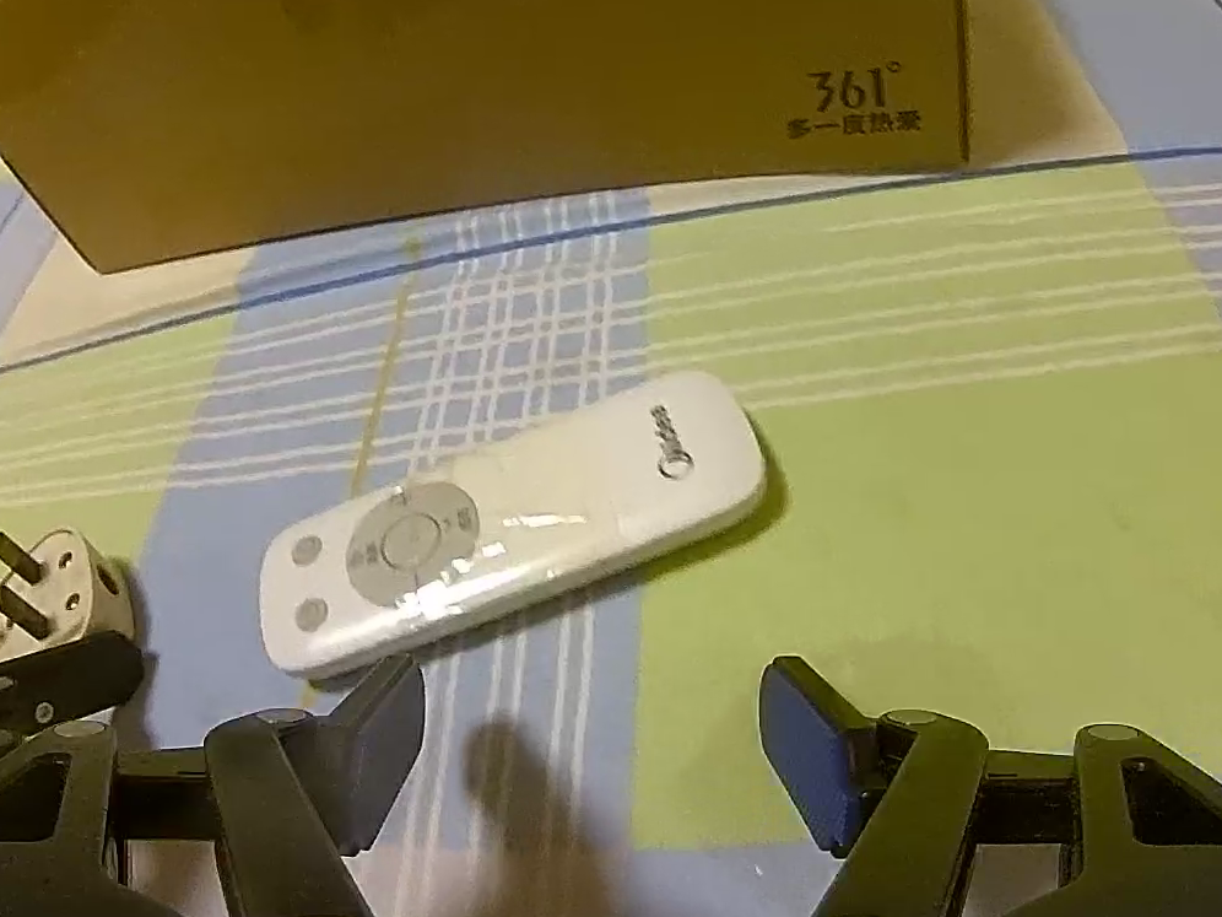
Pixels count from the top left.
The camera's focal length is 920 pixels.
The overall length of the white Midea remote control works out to 114 mm.
